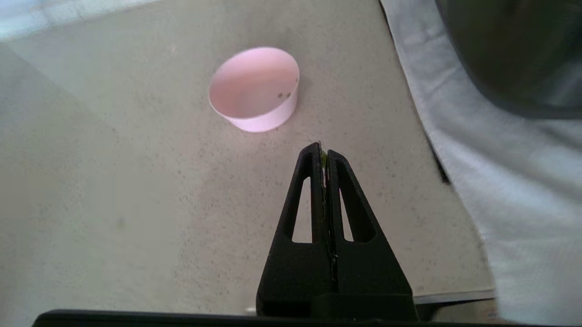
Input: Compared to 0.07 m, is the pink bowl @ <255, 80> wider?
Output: yes
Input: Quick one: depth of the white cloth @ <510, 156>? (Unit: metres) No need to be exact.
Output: 0.29 m
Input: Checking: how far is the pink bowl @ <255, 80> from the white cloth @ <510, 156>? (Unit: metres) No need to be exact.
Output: 0.32 m
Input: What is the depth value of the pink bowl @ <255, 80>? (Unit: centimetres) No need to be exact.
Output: 43 cm
